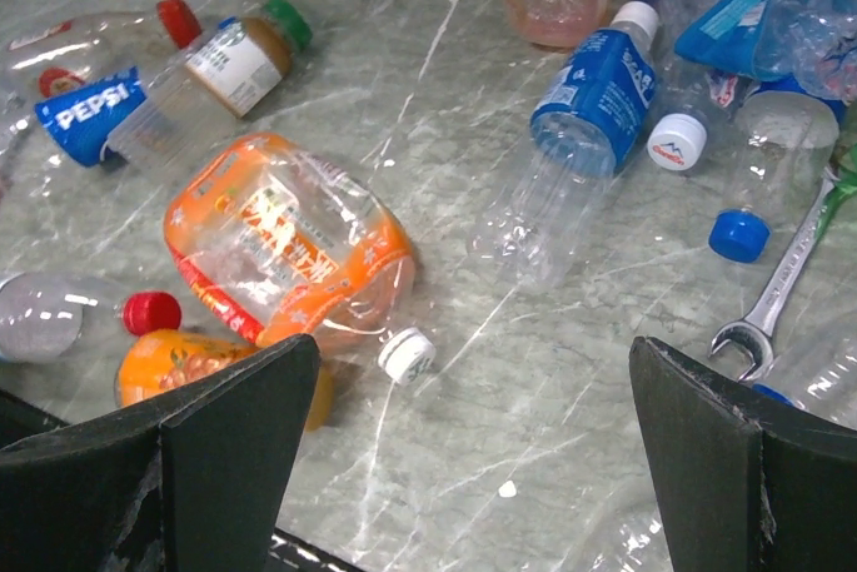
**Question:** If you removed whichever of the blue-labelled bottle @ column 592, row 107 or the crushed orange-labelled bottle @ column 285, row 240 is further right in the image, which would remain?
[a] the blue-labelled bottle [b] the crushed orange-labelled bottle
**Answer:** [b] the crushed orange-labelled bottle

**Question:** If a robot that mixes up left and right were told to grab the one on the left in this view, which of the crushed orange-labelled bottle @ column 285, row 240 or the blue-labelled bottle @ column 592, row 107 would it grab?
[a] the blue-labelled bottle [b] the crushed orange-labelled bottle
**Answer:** [a] the blue-labelled bottle

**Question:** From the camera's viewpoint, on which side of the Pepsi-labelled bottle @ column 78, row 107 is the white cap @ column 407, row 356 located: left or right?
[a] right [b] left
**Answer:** [a] right

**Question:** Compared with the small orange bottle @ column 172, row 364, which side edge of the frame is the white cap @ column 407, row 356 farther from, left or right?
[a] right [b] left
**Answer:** [b] left

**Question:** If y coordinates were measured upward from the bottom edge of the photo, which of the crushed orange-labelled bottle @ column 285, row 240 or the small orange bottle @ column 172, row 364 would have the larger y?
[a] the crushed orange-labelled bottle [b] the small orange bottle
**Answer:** [a] the crushed orange-labelled bottle

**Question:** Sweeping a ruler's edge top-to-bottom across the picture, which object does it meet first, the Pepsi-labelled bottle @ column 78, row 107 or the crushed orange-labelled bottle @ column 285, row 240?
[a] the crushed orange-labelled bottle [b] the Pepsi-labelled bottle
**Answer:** [b] the Pepsi-labelled bottle

